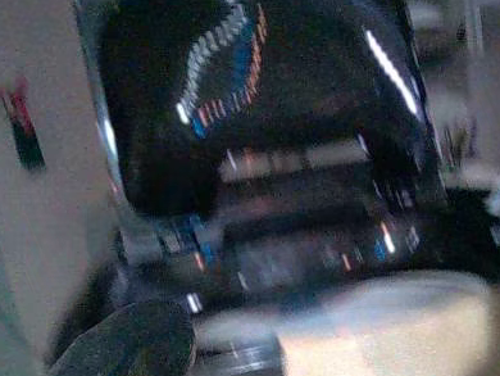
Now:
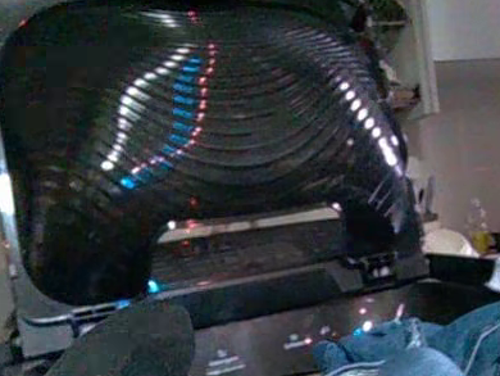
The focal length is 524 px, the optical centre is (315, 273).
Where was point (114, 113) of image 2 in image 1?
[185, 70]
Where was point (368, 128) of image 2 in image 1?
[393, 75]
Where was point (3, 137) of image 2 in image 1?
[105, 94]
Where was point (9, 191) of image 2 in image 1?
[111, 136]
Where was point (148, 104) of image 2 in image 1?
[211, 62]
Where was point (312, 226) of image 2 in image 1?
[346, 159]
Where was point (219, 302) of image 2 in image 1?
[271, 222]
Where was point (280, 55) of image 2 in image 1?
[317, 15]
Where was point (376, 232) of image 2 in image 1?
[401, 165]
